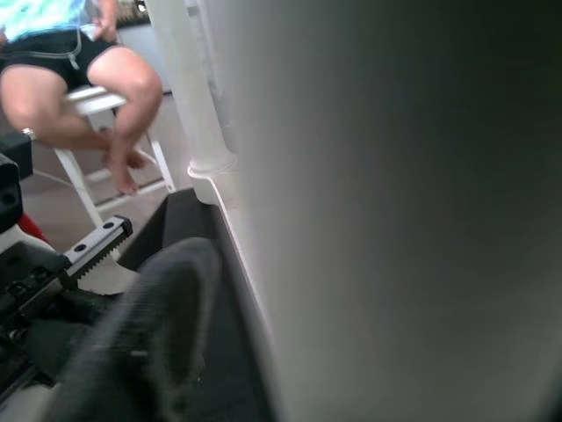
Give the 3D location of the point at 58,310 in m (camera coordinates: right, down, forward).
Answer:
(-0.116, 0.053, 0.182)

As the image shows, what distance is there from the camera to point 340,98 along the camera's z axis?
119 millimetres

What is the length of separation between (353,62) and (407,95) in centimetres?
2.3

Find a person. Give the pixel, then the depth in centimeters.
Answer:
(97, 79), 112.3 centimeters

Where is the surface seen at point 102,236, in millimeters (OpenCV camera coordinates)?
(-106, 16, 206)

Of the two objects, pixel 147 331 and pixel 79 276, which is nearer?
pixel 147 331

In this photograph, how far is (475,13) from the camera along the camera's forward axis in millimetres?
103

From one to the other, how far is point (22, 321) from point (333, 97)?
177mm

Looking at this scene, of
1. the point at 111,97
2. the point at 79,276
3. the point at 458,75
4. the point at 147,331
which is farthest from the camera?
the point at 111,97

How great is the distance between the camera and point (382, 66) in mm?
96

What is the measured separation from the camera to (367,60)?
97 mm

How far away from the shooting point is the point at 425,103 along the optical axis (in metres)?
0.119

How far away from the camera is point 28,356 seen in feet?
0.547

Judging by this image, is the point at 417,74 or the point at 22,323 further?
the point at 22,323

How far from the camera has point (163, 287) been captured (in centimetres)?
7.4

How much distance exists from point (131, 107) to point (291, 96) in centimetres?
119.8

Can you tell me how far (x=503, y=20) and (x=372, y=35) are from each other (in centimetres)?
4.6

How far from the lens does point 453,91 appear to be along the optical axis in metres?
0.108
